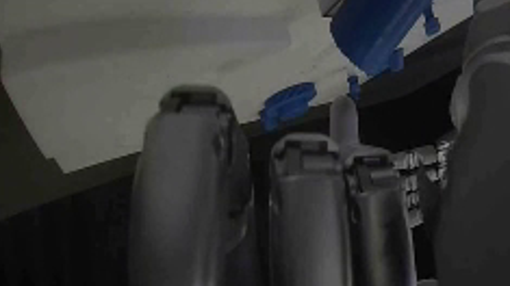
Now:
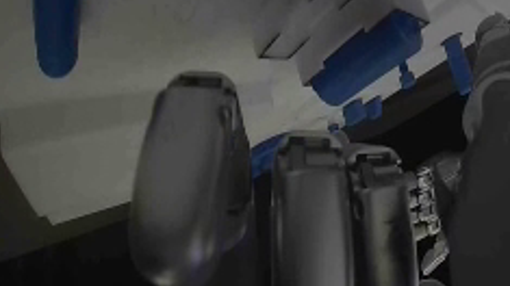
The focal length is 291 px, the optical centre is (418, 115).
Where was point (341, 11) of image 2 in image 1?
out of view
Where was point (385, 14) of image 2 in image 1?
out of view
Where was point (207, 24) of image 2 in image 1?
out of view
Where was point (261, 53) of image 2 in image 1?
out of view
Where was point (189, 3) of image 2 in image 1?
out of view
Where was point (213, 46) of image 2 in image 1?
out of view
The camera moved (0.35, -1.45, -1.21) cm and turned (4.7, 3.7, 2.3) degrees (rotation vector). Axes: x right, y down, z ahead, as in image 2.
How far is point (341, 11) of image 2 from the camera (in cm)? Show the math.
In image 1: out of view, so can't triangulate
Estimated depth ≈ 12.2 cm
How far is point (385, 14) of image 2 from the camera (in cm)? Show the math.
In image 1: out of view, so can't triangulate
Estimated depth ≈ 12.9 cm
